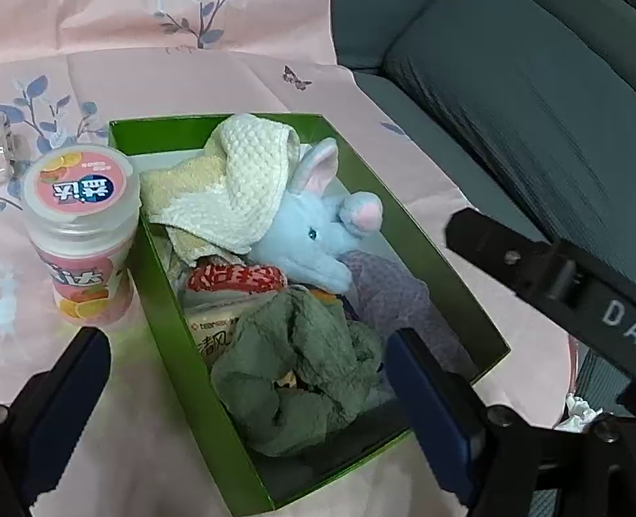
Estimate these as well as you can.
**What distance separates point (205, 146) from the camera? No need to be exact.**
Looks like 29 centimeters.

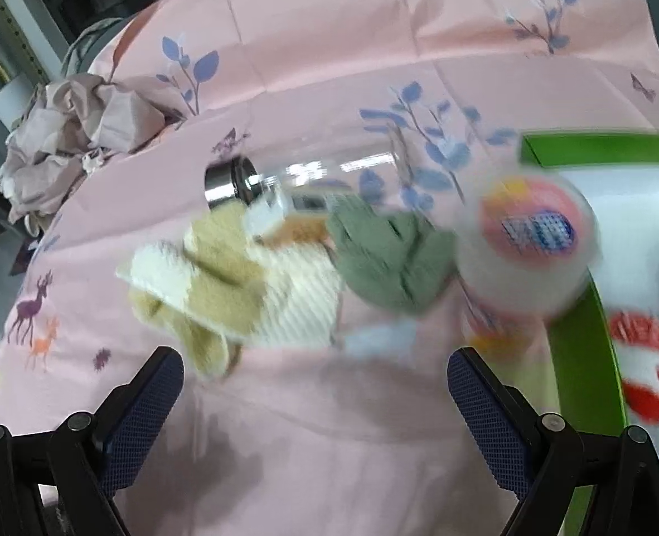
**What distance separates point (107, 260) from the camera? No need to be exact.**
Looks like 34 centimeters.

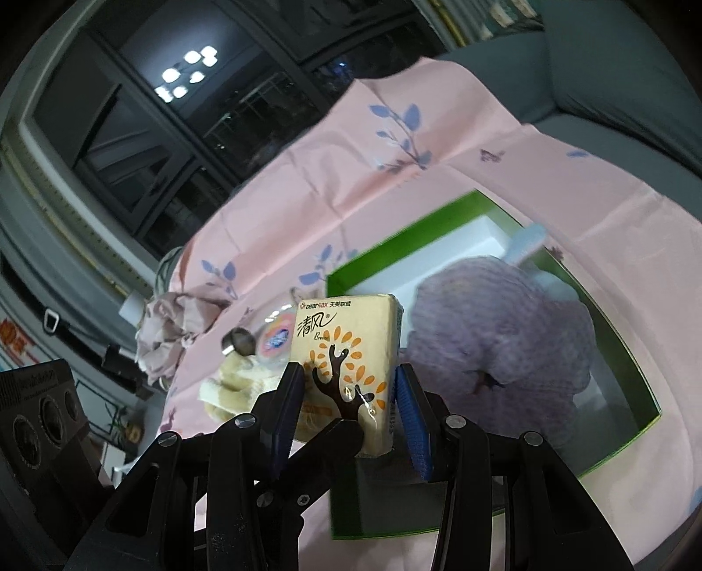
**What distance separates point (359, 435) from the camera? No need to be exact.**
Looks like 10 centimeters.

